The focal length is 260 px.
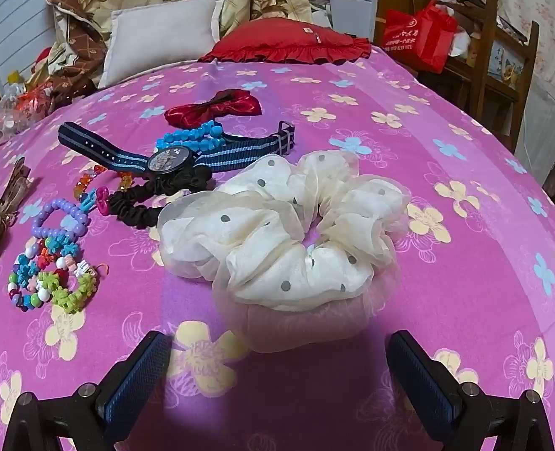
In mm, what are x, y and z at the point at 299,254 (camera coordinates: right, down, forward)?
(9, 12, 108)

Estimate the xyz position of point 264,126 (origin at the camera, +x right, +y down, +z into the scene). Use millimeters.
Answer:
(-12, -99, 244)

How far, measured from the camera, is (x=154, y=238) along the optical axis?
15.0 cm

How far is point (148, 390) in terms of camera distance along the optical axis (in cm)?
7.7

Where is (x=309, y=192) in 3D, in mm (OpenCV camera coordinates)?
(17, -17, 135)

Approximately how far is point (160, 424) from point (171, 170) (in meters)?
0.16

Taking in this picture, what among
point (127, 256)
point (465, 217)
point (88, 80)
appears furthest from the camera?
point (88, 80)

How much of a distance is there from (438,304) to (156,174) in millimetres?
205

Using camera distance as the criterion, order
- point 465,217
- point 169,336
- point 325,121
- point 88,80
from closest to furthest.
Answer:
point 169,336 → point 465,217 → point 325,121 → point 88,80

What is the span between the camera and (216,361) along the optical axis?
3.99 inches

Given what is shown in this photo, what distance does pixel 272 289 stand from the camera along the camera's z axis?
0.335 ft

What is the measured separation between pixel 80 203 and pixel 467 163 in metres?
0.38

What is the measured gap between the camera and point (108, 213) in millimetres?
166

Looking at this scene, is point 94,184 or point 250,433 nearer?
point 250,433

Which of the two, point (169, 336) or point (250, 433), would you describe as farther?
point (169, 336)

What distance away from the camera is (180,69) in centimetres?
48.0

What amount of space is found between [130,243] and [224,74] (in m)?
0.38

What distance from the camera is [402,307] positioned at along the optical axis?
0.12 meters

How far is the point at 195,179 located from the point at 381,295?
0.13 m

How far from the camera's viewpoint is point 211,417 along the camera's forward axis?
8.4 cm

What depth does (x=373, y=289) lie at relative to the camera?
126 millimetres

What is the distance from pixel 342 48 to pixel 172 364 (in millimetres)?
622

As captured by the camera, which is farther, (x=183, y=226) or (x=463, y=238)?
(x=463, y=238)
